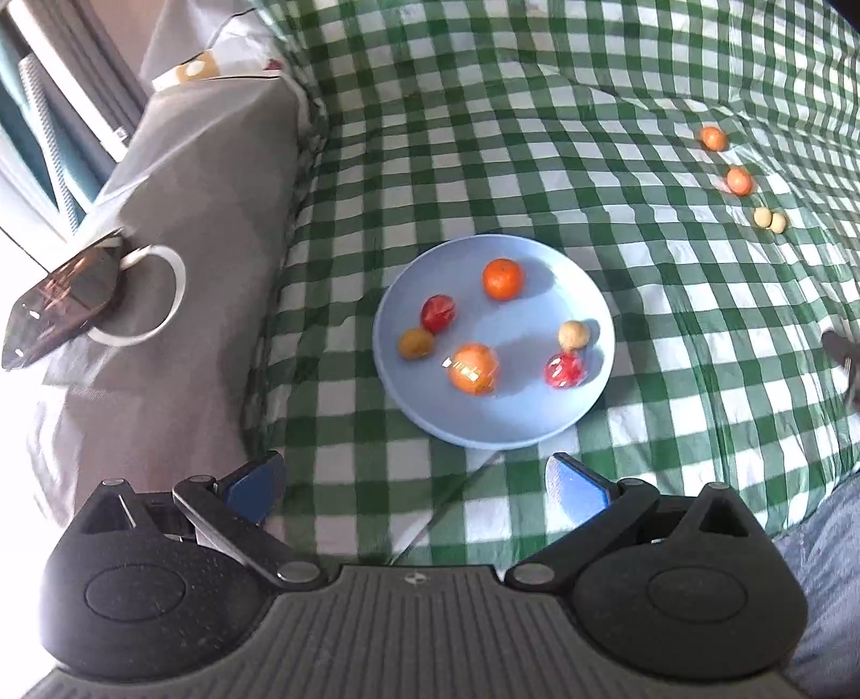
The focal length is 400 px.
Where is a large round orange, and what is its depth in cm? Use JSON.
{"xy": [503, 275], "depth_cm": 33.4}
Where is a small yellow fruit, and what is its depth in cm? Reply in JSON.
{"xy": [416, 343], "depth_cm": 32.4}
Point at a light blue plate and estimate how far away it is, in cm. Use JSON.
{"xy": [524, 411], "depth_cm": 30.1}
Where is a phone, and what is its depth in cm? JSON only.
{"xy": [79, 301], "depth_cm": 20.7}
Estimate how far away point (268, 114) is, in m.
0.36
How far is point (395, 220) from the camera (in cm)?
41.2
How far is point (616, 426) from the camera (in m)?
0.29
